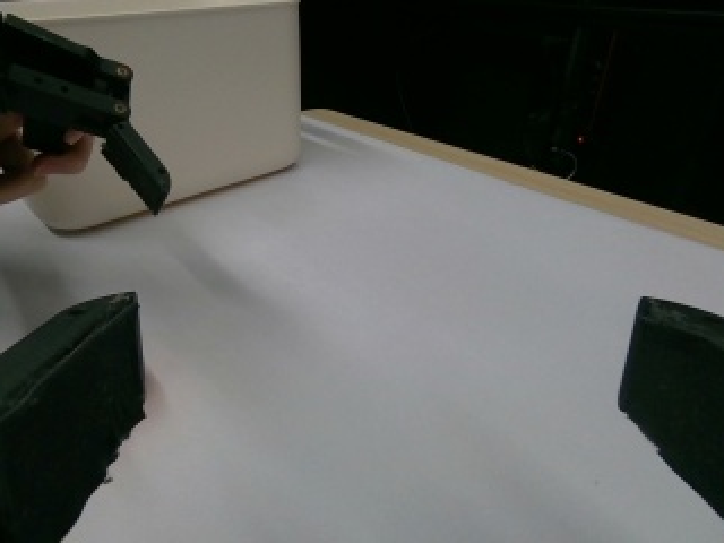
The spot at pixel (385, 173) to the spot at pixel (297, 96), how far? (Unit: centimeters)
11.0 centimeters
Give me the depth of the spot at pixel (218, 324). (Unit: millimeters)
279 millimeters
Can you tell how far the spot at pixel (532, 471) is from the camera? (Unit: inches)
8.1 inches
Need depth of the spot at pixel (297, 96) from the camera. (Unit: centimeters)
44.3 centimeters
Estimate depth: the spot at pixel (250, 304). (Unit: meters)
0.297 meters
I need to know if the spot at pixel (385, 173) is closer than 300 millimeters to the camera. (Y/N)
N
